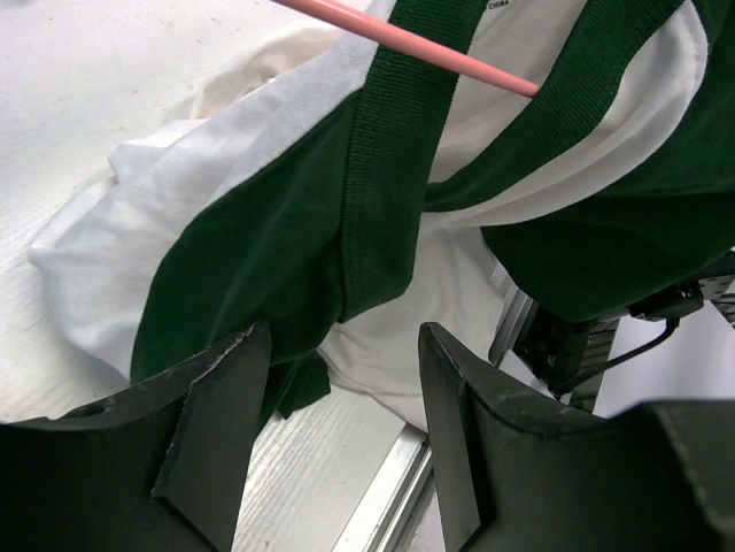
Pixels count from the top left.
The depth of the t-shirt at [265, 242] is 14 centimetres.
With respect to the fingers, the t-shirt at [265, 242] is located on the left.
